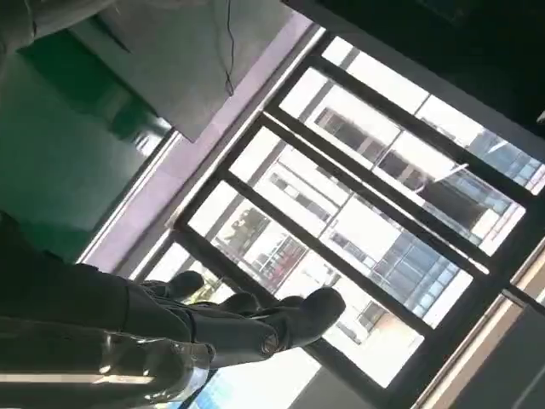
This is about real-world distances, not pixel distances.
The vector from the spot at pixel column 190, row 20 to the spot at pixel column 452, row 380 has a length of 220cm.
Relative to the camera, the spot at pixel column 366, row 224 sits at a depth of 239cm.
Along the camera's viewing axis, the spot at pixel column 501, row 247 is 221cm out.
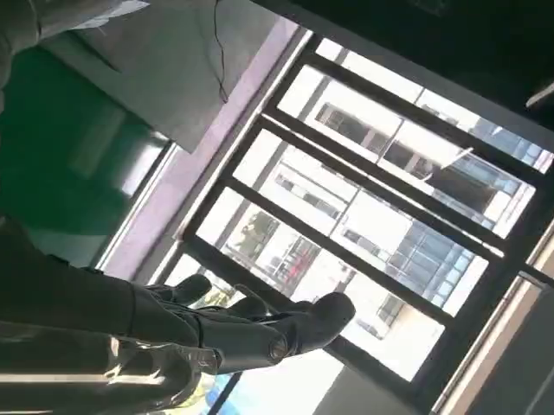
The vector from the spot at pixel column 455, row 143 to the spot at pixel column 313, row 251 has a length of 109cm.
Relative to the camera, the spot at pixel column 284, row 148 sits at a depth of 255cm.
Along the camera's viewing axis, the spot at pixel column 325, row 118 is 254cm out.
